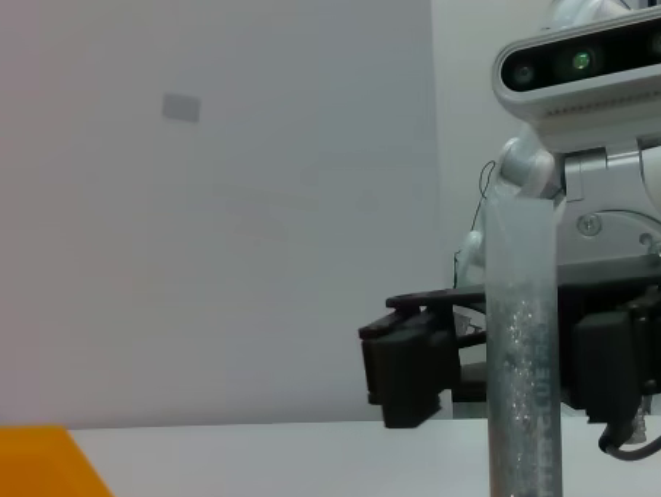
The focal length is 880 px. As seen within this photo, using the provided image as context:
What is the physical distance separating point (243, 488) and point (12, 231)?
0.298 m

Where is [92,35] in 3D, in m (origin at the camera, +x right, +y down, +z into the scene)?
(-0.186, -0.166, 0.695)

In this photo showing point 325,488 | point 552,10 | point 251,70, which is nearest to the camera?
point 325,488

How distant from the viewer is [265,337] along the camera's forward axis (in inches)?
28.58

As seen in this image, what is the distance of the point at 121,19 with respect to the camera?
691 millimetres

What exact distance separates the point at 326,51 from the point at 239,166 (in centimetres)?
11.2

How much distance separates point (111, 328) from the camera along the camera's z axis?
0.736 meters

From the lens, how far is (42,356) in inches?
29.35

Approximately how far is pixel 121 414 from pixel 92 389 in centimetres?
3.2

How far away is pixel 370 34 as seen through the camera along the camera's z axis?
0.680 meters

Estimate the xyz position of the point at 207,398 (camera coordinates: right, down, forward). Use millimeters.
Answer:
(-103, 126, 739)

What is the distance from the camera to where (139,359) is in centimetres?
73.8

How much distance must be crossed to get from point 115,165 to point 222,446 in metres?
0.239

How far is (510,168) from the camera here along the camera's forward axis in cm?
173.0

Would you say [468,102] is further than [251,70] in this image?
Yes

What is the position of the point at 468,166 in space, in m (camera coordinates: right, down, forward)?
(0.351, -0.209, 2.281)

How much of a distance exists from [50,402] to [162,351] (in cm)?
11.0

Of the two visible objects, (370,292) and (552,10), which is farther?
(552,10)

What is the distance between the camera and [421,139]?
692 millimetres

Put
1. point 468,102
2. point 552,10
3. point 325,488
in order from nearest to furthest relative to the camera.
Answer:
1. point 325,488
2. point 552,10
3. point 468,102

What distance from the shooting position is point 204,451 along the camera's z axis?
67.3 centimetres

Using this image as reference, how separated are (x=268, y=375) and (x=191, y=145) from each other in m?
0.199
